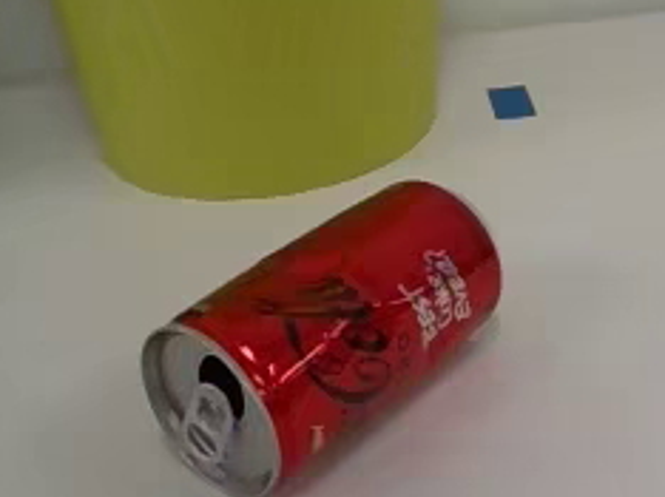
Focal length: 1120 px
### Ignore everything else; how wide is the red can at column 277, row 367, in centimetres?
~5.2 centimetres.

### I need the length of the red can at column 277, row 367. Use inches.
~4.3 inches.

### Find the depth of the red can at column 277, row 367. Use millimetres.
~282 millimetres.

